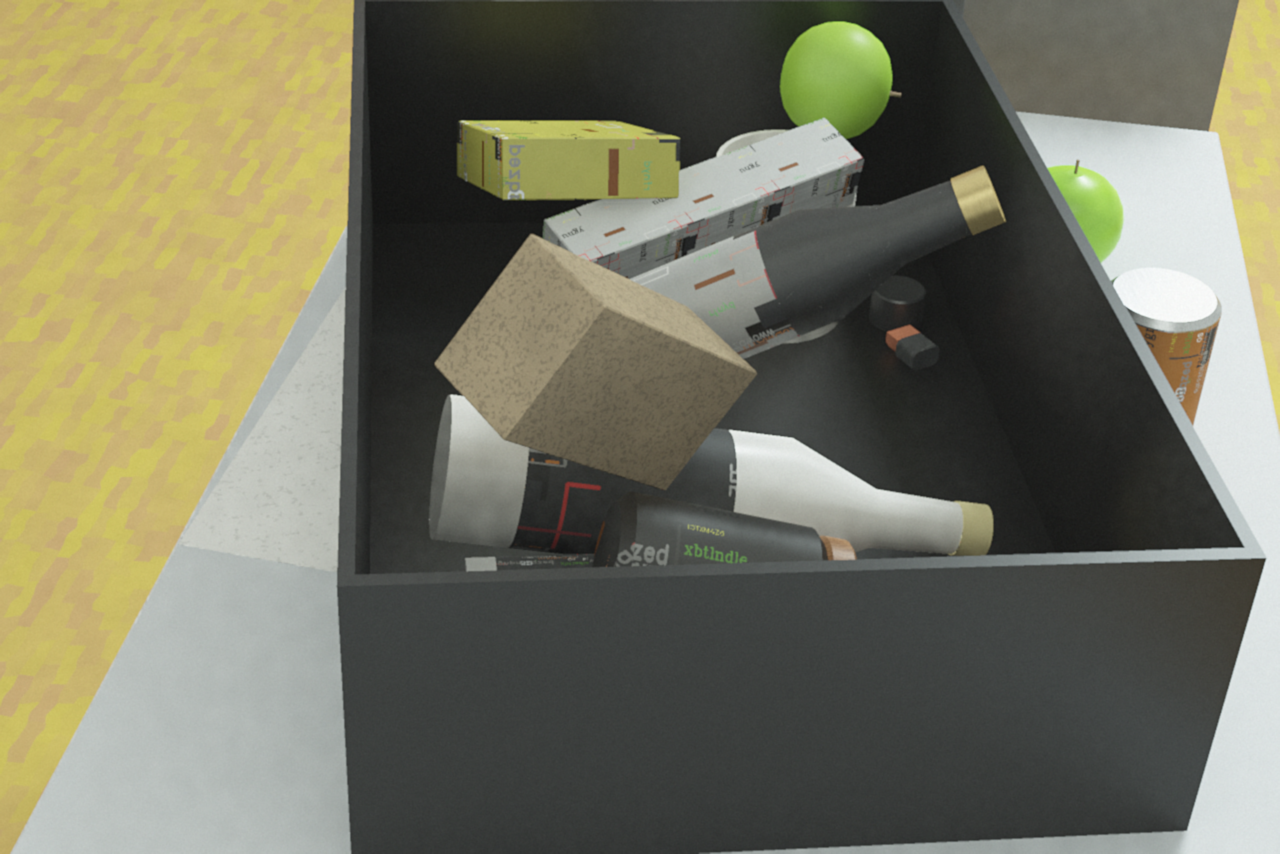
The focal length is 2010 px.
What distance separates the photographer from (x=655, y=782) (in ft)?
2.998

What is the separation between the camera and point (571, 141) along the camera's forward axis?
1.149m

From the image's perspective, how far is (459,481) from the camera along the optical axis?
39.87 inches

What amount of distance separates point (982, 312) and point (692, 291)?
0.328 meters

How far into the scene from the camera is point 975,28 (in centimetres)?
167.0

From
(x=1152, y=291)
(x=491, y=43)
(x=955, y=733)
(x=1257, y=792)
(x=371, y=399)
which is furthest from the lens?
(x=491, y=43)

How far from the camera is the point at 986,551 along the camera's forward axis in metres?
1.096

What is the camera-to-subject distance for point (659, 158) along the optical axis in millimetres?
1165

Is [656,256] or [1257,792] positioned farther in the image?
[656,256]

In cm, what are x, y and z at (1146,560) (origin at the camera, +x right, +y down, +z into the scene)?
(21.9, 5.8, 86.7)

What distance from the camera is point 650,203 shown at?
1169 millimetres

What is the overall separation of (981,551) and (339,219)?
6.678 ft

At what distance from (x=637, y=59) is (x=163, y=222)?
69.12 inches

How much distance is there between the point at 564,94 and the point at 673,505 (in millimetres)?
488

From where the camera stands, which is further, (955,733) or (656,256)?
(656,256)

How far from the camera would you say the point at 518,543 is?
1.040 meters

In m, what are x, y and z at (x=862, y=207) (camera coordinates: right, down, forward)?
(0.112, -0.110, 1.007)
